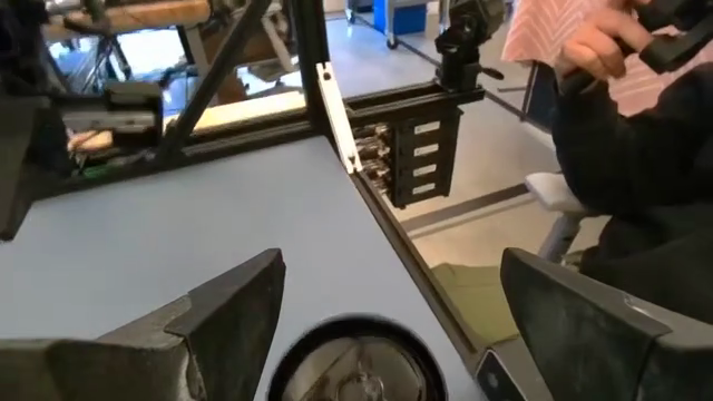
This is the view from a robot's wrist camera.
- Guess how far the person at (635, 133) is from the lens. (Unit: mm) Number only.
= 496
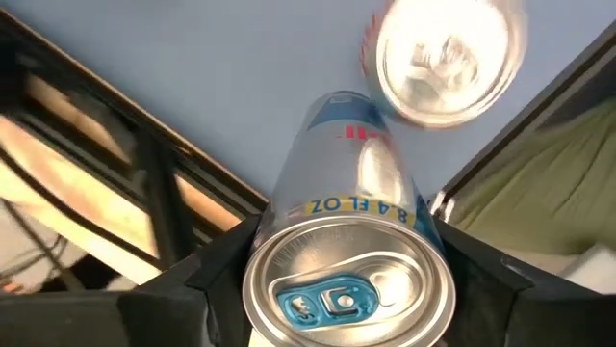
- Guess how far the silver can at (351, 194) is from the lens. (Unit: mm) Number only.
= 79
